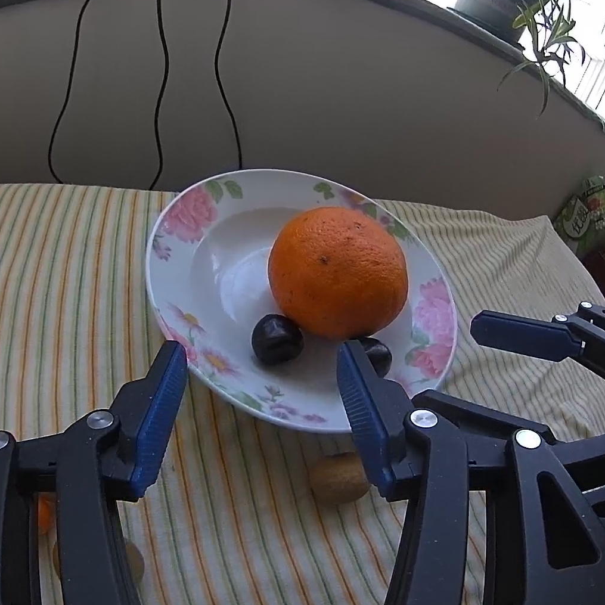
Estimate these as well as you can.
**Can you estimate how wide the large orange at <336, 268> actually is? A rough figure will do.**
About 7 cm.

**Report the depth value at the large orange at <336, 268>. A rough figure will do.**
Roughly 16 cm from the viewpoint.

